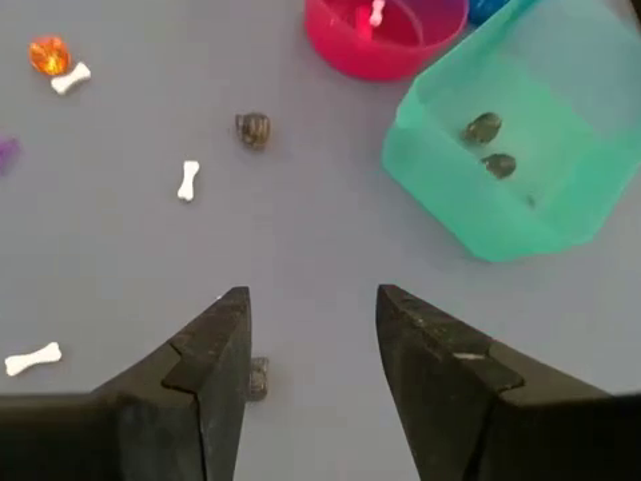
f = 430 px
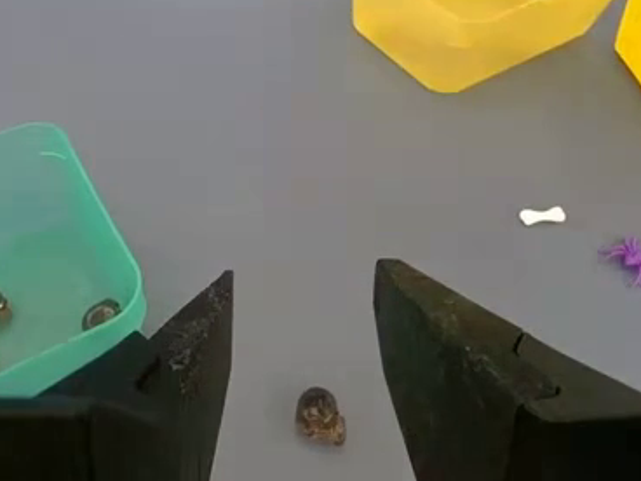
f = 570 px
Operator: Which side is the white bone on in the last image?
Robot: right
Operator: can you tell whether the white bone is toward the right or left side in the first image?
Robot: left
